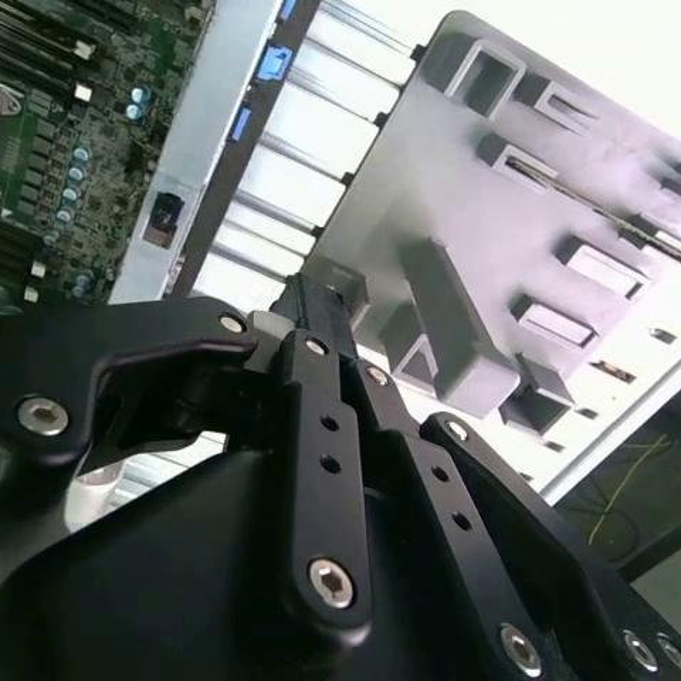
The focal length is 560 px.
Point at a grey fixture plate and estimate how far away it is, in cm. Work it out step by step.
Location: (436, 183)
Opposite edges: (419, 383), (598, 92)
Size in the image = √((598 − 419)² + (383 − 92)²) = 342 px
Actual size ≈ 20.0 cm
Depth = focal length × actual size / size in the image = 560 × 20.0 / 342 = 32.7 cm
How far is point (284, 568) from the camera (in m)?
0.064
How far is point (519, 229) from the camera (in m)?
0.356
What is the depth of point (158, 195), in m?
0.187
